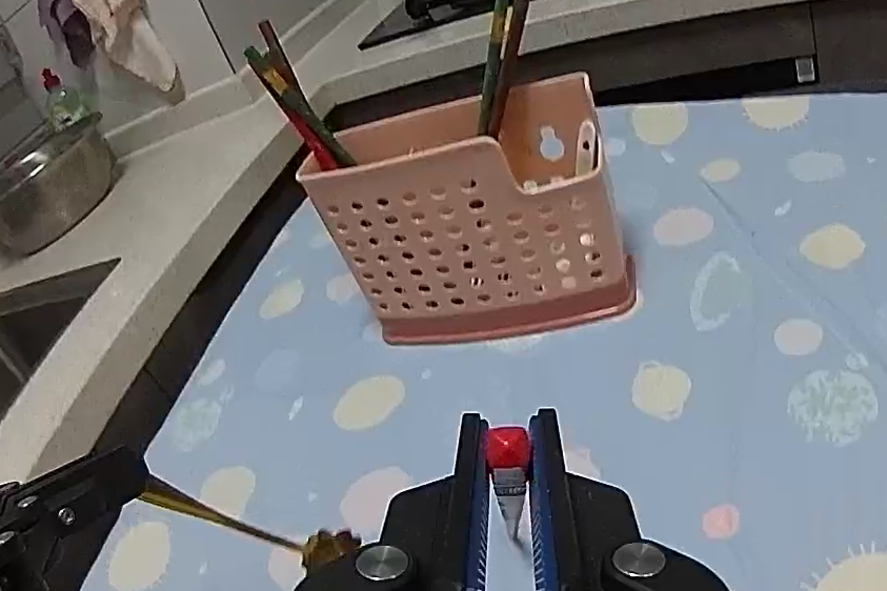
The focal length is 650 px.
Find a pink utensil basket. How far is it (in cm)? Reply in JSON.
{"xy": [456, 253], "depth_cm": 40.7}
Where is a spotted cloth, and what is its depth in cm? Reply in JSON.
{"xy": [865, 382], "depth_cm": 31.8}
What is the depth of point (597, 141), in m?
0.397
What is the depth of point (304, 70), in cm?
98.0
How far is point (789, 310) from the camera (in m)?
0.377
